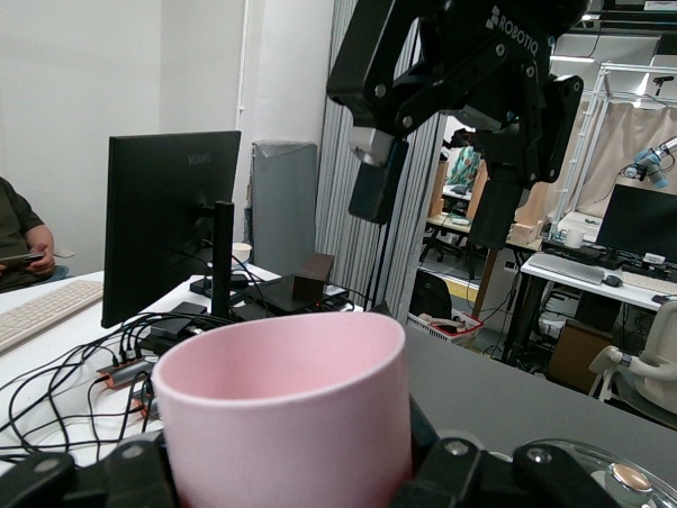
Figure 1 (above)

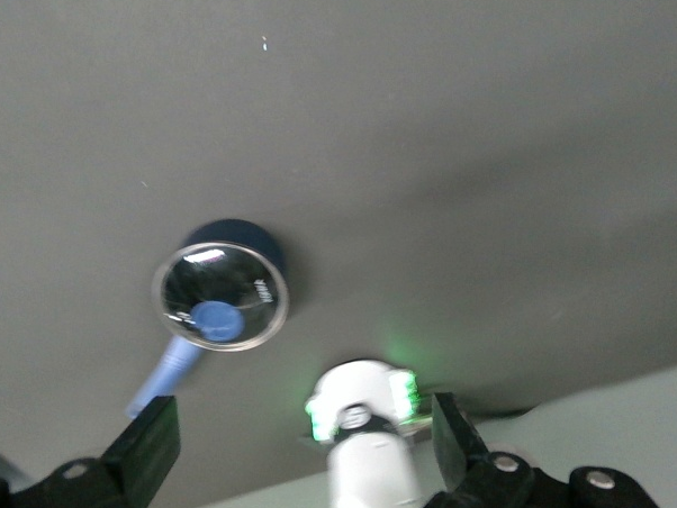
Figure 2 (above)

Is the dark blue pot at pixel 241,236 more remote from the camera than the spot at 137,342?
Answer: No
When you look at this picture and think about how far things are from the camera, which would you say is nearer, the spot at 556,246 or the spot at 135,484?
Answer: The spot at 135,484
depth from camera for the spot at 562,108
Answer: About 57.2 cm
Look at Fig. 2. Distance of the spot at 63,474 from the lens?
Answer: About 10.2 cm
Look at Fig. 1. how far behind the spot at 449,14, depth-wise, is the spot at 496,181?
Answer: About 7.6 cm
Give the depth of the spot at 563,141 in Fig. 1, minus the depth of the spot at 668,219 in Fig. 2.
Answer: -38.5 cm
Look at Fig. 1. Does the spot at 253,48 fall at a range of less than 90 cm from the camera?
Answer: No
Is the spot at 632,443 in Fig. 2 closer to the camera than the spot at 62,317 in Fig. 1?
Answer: Yes
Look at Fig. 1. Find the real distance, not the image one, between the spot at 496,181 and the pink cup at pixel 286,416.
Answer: About 23.7 cm
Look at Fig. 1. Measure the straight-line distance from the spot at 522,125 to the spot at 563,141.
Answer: About 4.9 cm
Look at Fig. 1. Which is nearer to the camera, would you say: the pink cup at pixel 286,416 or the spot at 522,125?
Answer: The pink cup at pixel 286,416
